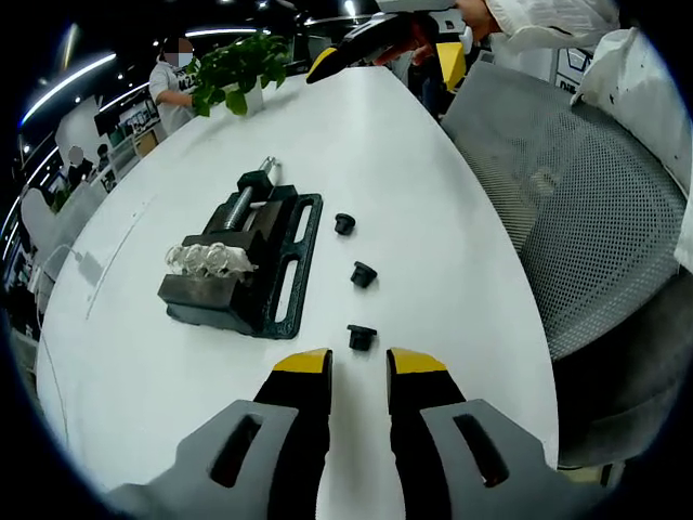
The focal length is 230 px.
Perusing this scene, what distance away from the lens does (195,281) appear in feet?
0.426

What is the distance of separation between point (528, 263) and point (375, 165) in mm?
218

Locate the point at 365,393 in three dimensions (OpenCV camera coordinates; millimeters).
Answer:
(7, 86, 120)

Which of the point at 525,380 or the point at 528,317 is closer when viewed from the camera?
the point at 525,380

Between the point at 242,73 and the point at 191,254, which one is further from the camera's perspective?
the point at 242,73

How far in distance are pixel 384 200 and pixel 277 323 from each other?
15.7 cm

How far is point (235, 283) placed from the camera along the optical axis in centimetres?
12.7

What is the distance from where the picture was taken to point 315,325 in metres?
0.153

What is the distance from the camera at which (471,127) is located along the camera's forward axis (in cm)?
29.0

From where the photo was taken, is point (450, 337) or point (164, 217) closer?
point (450, 337)

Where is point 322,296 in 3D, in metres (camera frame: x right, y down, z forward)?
(-0.024, 0.032, 0.167)

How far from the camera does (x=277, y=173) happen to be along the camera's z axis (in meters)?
0.292

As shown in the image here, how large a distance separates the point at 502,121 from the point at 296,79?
146.7 centimetres

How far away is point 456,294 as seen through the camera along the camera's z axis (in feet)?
0.518

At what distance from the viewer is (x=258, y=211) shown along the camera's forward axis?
203 millimetres

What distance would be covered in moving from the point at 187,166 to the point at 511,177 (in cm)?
61.1

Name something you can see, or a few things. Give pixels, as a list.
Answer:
- mesh chair (563, 217)

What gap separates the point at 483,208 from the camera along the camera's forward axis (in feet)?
0.706
